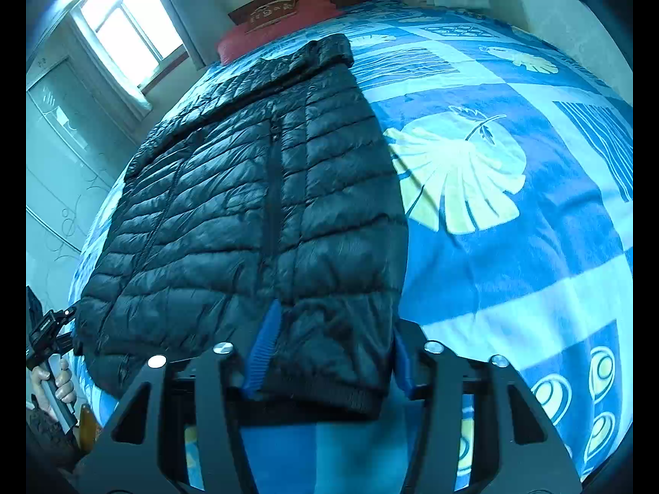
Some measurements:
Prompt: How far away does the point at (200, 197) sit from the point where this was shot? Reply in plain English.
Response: 20.0 cm.

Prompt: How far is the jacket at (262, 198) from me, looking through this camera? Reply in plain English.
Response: Looks like 16.9 cm.

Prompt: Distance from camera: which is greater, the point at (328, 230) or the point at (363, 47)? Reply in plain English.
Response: That would be the point at (363, 47).

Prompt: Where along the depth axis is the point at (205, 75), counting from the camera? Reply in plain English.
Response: Roughly 110.6 cm.

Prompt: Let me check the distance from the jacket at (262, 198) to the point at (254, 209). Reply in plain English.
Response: Estimated: 1.0 cm.

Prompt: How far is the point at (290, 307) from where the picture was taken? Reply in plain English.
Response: It's 12.2 cm away.

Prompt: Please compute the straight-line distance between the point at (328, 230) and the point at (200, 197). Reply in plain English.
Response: It's about 14.8 cm.

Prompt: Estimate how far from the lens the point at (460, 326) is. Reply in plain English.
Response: Somewhere near 10.2 cm.

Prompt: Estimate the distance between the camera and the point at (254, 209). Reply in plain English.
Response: Approximately 16.6 cm.

